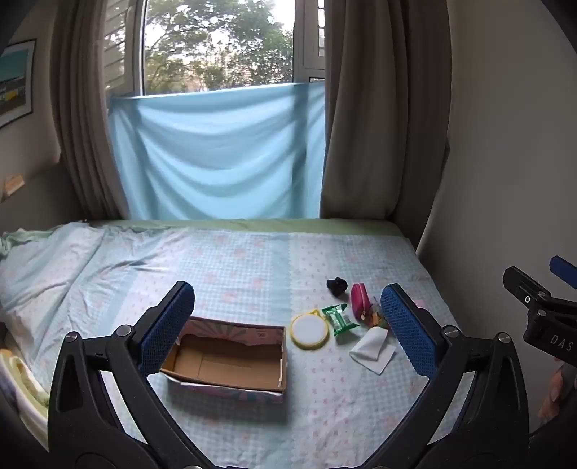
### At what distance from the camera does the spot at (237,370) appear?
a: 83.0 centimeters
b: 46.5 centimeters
b

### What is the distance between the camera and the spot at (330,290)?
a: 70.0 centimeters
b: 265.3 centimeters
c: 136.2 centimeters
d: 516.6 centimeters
a

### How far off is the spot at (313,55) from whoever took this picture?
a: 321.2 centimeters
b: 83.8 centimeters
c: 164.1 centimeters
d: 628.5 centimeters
b

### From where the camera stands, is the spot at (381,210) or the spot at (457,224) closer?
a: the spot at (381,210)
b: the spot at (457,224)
b

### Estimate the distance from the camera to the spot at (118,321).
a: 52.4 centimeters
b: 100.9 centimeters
a

